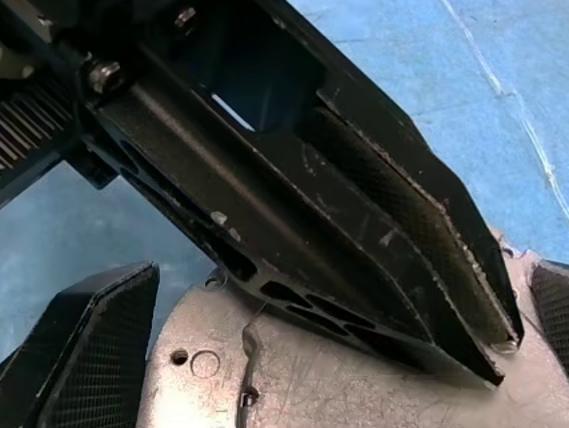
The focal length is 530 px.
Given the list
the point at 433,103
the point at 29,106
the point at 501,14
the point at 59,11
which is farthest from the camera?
the point at 501,14

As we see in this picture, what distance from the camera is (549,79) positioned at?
0.626 feet

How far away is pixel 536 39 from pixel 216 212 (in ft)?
0.601

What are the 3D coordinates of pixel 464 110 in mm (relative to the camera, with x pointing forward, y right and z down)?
(183, 62, -36)

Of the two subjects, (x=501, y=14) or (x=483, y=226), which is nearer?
(x=483, y=226)

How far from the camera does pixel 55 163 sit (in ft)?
0.281

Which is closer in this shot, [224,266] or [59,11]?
[59,11]

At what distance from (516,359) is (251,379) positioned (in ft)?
0.143

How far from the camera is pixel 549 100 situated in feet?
0.607

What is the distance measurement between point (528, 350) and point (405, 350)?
0.022 metres

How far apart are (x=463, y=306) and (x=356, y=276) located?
21 millimetres

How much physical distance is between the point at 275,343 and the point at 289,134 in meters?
0.037

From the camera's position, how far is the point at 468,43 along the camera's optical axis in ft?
0.664

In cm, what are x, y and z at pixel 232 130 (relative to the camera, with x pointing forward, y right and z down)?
(7.0, -0.7, -1.1)

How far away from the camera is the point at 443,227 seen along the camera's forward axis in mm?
78

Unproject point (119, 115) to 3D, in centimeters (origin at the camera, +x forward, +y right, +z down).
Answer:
(7.1, -2.2, -1.3)

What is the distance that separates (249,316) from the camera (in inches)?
3.64

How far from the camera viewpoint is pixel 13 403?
0.195 ft

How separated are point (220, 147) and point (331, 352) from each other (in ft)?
0.129

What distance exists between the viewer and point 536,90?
0.616 ft

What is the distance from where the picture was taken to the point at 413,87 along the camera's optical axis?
0.189 meters

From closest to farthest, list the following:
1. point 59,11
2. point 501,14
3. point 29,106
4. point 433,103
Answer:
point 59,11, point 29,106, point 433,103, point 501,14

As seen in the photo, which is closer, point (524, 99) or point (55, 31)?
point (55, 31)
